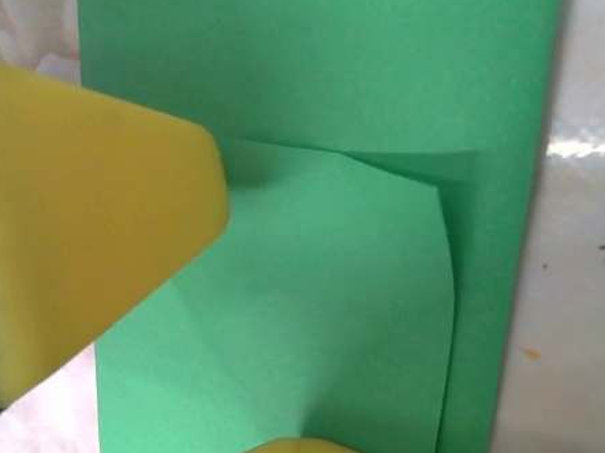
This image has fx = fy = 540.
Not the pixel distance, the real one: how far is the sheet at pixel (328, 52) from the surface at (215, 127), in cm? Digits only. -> 2.5
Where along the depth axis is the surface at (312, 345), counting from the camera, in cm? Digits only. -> 8.5
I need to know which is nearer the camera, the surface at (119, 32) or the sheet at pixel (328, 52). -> sheet at pixel (328, 52)
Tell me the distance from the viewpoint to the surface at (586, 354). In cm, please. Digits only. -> 6.1
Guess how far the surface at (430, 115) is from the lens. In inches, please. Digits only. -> 2.7
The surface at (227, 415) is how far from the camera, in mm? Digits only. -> 100
